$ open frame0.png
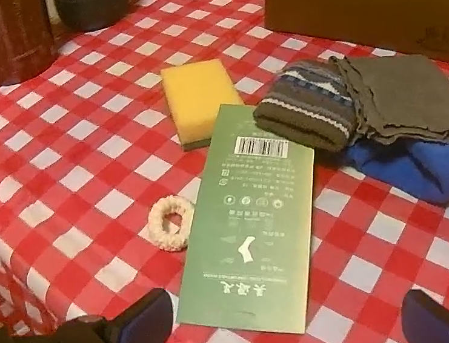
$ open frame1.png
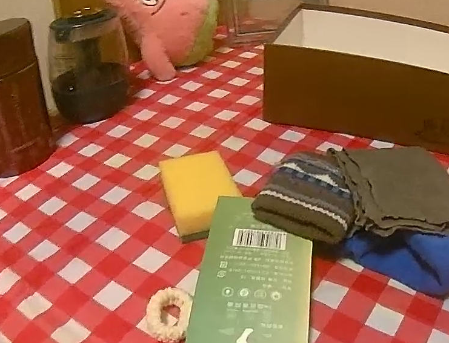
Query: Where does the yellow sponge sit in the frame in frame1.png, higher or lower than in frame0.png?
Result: Lower.
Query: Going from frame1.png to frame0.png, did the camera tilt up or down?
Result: Down.
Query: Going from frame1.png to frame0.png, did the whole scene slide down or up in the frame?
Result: Up.
